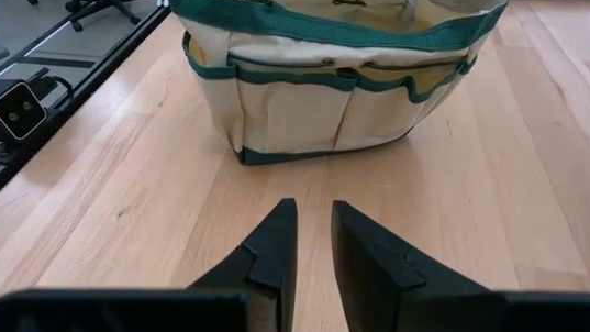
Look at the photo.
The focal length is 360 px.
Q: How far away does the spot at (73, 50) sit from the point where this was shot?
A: about 212.1 cm
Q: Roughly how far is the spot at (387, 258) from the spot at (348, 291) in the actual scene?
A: about 2.2 cm
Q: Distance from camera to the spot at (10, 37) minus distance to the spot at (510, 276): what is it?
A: about 198.3 cm
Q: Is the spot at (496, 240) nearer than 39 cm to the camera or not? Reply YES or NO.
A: YES
